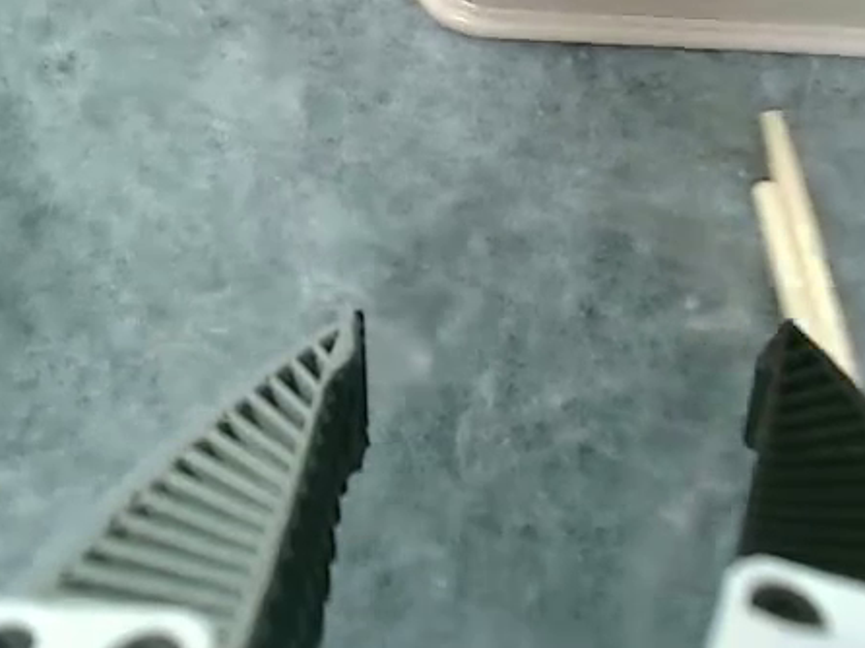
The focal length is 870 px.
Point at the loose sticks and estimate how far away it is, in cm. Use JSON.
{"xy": [801, 259], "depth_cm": 18.4}
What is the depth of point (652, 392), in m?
0.17
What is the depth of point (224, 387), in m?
0.17
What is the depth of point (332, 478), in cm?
10.3
